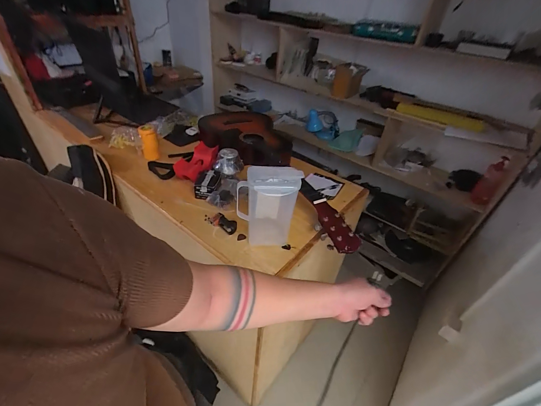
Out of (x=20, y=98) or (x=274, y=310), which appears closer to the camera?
(x=274, y=310)

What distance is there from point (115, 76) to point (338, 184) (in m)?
1.051

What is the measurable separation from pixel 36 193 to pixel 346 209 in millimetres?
865

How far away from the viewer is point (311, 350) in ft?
4.390

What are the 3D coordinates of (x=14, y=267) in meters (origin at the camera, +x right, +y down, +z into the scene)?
(-0.146, 0.037, 0.152)

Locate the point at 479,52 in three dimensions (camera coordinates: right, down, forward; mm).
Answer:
(963, -693, 1226)

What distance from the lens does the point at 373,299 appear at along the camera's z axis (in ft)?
1.743

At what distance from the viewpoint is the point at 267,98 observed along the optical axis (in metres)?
2.195

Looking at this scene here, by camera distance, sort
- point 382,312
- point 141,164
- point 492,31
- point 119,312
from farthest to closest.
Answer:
point 492,31
point 141,164
point 382,312
point 119,312

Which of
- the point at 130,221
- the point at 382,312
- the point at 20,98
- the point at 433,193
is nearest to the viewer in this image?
the point at 130,221

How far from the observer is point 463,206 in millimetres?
1537

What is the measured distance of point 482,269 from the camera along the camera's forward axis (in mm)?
1122

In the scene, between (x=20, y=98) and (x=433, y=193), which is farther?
(x=433, y=193)

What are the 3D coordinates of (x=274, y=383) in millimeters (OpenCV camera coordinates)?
(19, 880, 1301)

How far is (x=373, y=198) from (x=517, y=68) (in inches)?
38.82

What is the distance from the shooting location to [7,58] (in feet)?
3.864

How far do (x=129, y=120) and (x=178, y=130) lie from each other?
0.237 metres

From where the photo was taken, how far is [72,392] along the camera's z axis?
17.2cm

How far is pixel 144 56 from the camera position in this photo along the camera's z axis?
2094 millimetres

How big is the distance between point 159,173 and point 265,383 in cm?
101.6

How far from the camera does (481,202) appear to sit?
1423 millimetres

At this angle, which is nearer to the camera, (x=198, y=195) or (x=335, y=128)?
(x=198, y=195)

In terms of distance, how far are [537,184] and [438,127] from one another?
562mm
